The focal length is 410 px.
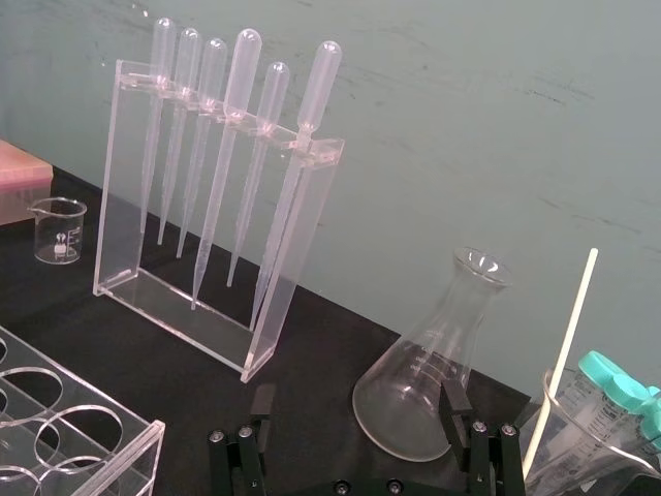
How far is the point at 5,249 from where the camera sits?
1.177 feet

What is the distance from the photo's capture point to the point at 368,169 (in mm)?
663

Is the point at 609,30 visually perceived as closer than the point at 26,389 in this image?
No

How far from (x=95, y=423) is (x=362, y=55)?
577mm

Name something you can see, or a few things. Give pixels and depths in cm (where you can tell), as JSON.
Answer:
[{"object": "thin pale stick", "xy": [563, 362], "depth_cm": 28.6}, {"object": "small beaker", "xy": [57, 230]}]

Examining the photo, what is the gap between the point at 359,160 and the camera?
0.663 m

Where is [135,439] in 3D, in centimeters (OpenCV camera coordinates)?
(-7.9, 7.4, 16.1)

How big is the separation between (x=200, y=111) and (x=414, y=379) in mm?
231

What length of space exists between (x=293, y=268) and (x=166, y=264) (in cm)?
18.6

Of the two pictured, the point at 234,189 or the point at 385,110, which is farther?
the point at 234,189

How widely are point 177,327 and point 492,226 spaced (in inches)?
18.92

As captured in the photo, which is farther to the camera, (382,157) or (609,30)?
(382,157)

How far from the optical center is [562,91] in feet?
1.767

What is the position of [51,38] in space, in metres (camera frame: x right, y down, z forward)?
(-0.561, -0.428, 0.798)

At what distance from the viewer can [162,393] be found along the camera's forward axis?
0.920ft

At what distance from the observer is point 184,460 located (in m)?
0.244

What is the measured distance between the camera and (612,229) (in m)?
0.567

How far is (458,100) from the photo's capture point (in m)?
0.586
